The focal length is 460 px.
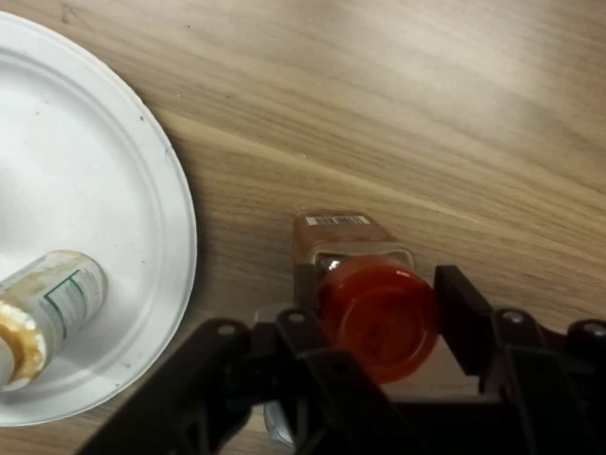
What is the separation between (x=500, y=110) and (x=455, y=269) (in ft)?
0.429

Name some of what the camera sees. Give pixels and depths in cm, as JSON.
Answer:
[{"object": "round white plate", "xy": [83, 163], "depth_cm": 24.3}]

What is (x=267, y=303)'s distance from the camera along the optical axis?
10.56 inches

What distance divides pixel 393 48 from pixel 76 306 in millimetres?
204

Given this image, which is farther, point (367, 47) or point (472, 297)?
point (367, 47)

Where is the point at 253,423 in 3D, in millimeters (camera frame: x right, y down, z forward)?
(-31, 121, 286)

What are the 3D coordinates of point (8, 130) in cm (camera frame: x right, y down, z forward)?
(-15.2, -5.0, 23.7)

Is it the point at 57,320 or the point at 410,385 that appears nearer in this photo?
the point at 57,320

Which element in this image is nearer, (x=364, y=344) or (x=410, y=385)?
(x=364, y=344)

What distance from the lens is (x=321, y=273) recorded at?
7.06 inches

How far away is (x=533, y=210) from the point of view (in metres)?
0.264

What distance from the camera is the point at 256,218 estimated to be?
257 millimetres

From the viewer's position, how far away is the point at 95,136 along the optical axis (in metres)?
0.239

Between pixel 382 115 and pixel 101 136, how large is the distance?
14.8 centimetres

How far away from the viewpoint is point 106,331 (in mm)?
258

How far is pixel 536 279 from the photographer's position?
0.273 meters

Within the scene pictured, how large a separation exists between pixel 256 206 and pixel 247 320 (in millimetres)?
68

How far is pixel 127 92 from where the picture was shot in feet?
0.716
